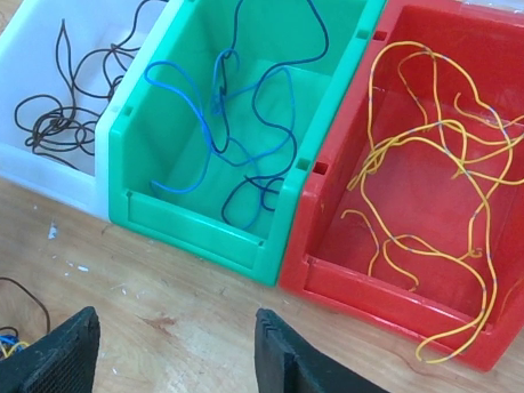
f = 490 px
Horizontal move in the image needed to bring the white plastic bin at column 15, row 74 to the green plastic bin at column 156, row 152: right.
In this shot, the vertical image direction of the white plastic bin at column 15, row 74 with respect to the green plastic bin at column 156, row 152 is up.
